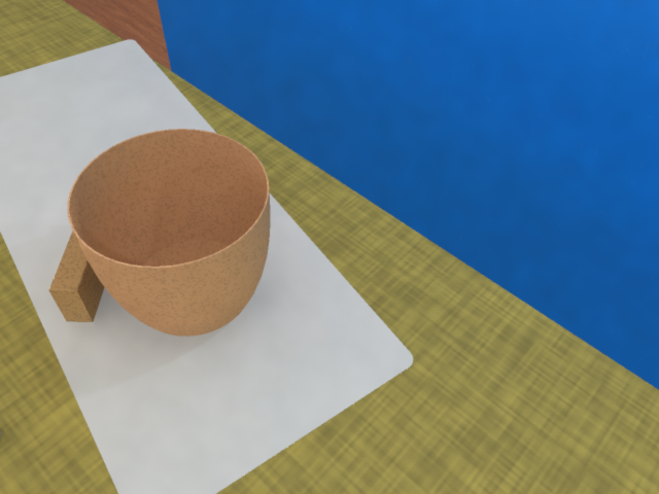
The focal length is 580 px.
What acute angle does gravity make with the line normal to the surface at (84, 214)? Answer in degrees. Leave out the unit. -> 88
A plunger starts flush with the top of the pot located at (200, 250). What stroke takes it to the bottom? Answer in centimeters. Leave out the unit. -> 12.5
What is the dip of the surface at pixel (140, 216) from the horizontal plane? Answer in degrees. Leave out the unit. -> 78
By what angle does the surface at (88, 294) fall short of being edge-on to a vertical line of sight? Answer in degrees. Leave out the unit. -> 0
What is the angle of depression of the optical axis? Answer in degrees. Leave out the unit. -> 50
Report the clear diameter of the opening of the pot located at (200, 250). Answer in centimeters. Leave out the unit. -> 15.4
